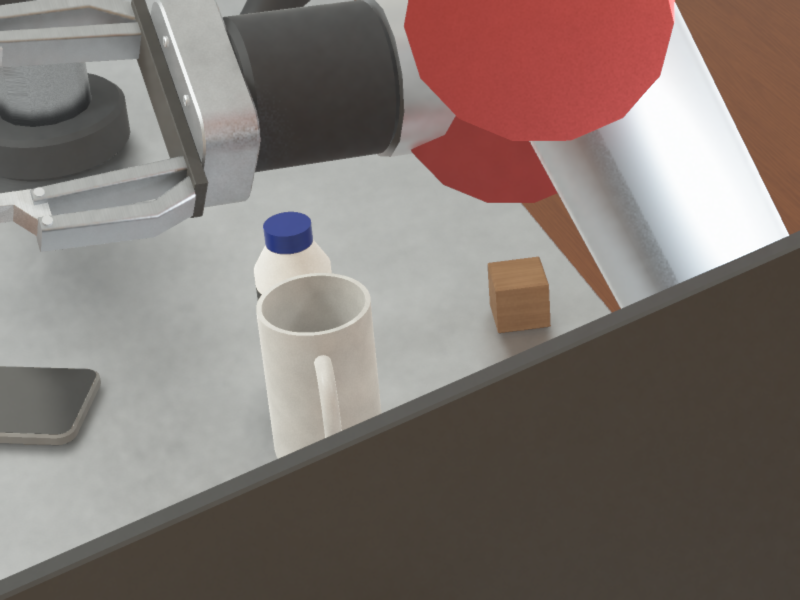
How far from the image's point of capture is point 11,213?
2.852 feet

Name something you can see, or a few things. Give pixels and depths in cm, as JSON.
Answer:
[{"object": "mug", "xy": [317, 364], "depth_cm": 117.8}]

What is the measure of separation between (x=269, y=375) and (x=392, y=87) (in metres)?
0.336

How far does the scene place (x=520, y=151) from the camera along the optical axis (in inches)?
36.96

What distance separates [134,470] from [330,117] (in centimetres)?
40.8

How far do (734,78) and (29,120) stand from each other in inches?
85.48

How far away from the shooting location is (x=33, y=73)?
154.2 cm

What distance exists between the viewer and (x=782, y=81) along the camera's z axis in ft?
11.561

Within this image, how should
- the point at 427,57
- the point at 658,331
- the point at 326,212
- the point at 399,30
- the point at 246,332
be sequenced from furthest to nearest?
the point at 326,212, the point at 246,332, the point at 399,30, the point at 427,57, the point at 658,331

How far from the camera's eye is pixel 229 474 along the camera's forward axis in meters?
1.242

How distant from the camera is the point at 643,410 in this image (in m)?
0.677

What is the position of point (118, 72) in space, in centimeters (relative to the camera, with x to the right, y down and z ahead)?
(-23.2, -18.8, 171.3)

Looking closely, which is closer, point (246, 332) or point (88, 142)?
point (246, 332)

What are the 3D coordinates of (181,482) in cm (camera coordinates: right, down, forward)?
(-13.0, 10.9, 123.8)

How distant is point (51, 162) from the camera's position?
155.4 cm

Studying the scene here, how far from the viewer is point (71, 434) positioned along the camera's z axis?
1.278 meters

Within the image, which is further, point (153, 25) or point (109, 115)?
point (109, 115)

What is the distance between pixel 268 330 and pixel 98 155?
1.403ft
